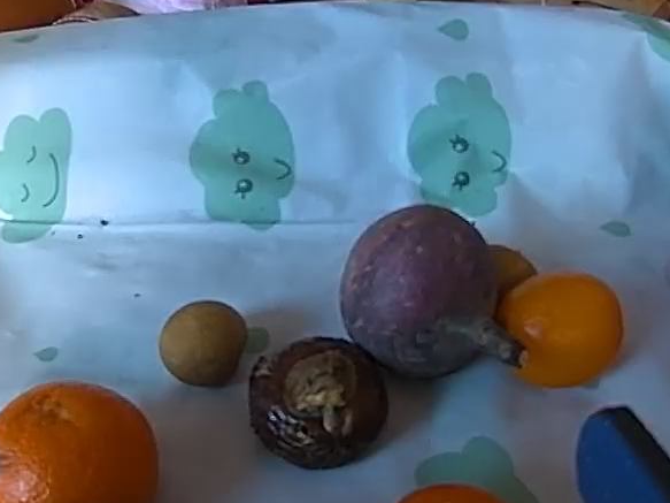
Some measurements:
**If one person said the small brown longan at (203, 342) is left of the purple passion fruit at (420, 290) and another said the purple passion fruit at (420, 290) is left of the small brown longan at (203, 342), which claim would be right, the second claim or the first claim?**
the first claim

**Would pulling the small brown longan at (203, 342) toward the purple passion fruit at (420, 290) mean dragging it to the left in the image?**
no

